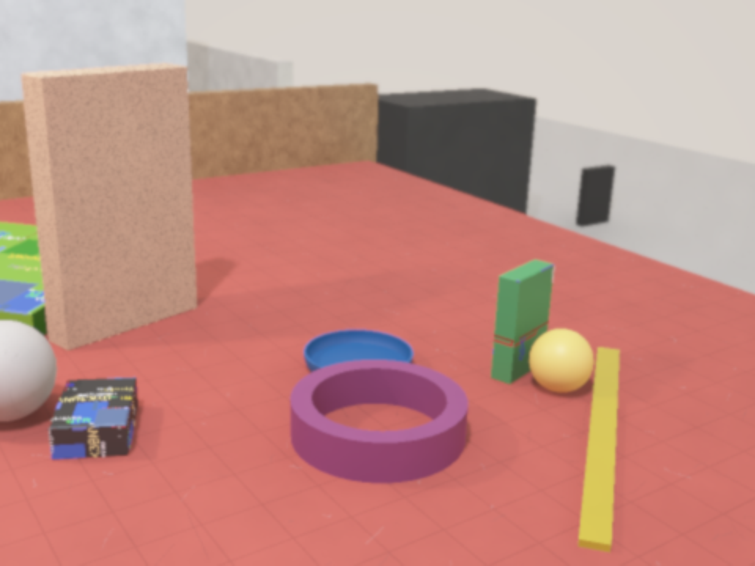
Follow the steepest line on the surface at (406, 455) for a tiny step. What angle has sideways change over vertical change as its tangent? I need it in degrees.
0 deg

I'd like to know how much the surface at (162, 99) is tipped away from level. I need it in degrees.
90 deg

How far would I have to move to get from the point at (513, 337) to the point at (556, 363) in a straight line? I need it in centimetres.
3.3 centimeters

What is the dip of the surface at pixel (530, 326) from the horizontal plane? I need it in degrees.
90 deg

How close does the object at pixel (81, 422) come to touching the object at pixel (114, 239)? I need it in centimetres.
8.5 centimeters

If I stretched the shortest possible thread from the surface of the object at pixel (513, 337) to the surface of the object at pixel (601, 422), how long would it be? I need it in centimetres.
3.4 centimeters

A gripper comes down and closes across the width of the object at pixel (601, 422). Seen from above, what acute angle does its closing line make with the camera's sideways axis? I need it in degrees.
15 deg

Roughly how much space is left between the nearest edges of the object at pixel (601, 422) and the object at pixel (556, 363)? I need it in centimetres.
0.7 centimeters

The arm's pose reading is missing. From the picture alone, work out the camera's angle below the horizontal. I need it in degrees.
20 deg

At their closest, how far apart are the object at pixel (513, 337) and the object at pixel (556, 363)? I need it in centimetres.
0.6 centimeters

